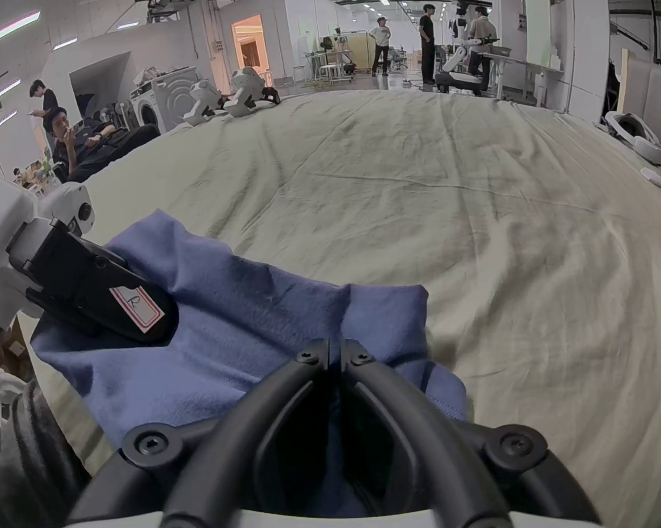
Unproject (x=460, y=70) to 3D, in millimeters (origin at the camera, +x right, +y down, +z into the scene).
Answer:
(2029, -2959, 2818)

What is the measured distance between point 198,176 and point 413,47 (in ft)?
22.819

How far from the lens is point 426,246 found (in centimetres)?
19.8

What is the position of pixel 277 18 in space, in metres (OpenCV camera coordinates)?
(-1.454, -6.338, 4.397)

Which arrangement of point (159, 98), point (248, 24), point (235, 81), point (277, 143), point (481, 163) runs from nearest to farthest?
point (481, 163) → point (277, 143) → point (235, 81) → point (159, 98) → point (248, 24)

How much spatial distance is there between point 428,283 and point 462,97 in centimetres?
85.3

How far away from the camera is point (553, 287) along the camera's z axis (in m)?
0.148

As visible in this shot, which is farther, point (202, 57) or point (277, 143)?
point (202, 57)

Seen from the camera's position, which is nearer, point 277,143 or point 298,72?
point 277,143

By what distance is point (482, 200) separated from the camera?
23.4cm

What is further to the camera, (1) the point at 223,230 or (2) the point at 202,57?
(2) the point at 202,57

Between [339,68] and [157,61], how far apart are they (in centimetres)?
480.1

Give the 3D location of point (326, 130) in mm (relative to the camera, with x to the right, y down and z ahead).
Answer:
(-10, -258, 448)

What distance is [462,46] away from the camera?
2.421 meters

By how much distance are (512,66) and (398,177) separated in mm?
5303

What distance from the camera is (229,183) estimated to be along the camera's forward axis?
0.323 meters

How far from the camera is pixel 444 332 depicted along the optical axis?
0.472ft

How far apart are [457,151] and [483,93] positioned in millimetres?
4078

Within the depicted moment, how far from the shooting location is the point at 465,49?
2.451 m

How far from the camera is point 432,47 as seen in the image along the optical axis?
3.244 metres

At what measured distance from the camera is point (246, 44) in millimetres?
5139

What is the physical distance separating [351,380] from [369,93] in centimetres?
93.3

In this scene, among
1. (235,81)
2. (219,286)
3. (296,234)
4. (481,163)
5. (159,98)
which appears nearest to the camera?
(219,286)
